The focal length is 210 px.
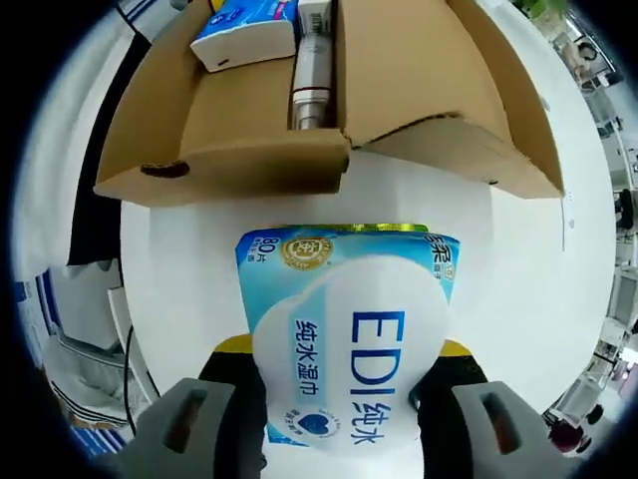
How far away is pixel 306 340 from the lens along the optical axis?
63 millimetres

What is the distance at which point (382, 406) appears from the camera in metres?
0.061

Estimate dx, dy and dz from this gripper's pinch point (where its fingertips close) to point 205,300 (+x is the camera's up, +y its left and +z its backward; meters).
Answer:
(-0.019, 0.180, -0.102)

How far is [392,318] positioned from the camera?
62 mm

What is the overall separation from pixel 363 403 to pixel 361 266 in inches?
2.05

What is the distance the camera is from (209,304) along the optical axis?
0.757ft

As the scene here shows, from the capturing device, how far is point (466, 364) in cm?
6.4

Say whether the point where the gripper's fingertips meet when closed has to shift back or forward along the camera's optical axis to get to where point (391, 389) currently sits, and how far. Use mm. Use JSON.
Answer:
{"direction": "back", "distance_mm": 67}

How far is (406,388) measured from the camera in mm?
61

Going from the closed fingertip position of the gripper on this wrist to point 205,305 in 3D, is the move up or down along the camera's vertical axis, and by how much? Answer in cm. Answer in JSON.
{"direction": "down", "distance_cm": 2.6}

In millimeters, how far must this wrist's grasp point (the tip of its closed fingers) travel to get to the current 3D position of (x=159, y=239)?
283

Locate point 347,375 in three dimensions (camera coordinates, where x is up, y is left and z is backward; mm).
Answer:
(-45, -4, -61)

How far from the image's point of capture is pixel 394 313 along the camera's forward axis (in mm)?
62

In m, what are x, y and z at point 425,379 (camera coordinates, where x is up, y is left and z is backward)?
(-0.051, -0.034, -0.062)

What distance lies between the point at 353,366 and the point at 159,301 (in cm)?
32.1

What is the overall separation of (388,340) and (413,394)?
3.0cm

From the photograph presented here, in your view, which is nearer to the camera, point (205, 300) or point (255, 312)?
point (255, 312)

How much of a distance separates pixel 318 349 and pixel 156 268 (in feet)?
0.991

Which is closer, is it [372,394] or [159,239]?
[372,394]

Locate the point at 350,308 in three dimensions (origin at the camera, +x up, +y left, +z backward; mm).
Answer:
(-20, -5, -63)

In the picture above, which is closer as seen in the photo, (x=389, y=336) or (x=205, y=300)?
(x=389, y=336)

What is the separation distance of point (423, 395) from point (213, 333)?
270mm

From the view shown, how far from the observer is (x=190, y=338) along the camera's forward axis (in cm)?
23.2

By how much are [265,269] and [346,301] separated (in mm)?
31

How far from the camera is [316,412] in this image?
0.063 meters
